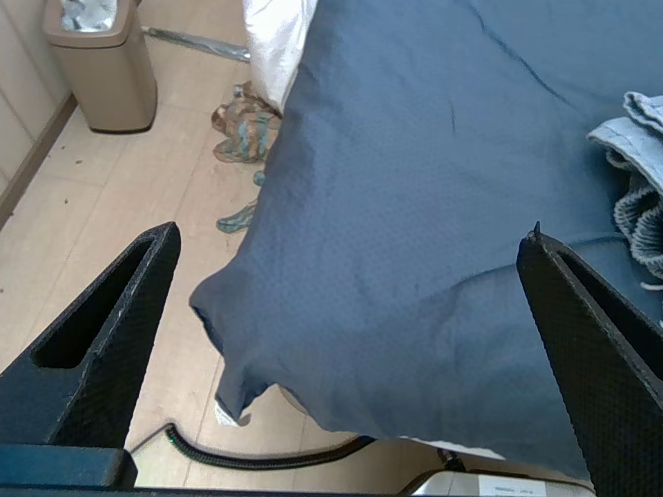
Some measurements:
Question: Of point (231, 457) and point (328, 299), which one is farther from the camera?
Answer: Point (231, 457).

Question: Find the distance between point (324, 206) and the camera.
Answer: 40.1cm.

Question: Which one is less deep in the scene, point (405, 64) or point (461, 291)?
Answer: Point (461, 291).

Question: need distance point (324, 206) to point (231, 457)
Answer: 69.0cm.

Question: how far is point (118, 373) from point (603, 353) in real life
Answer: 9.6cm.

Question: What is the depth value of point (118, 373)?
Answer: 8.7cm.

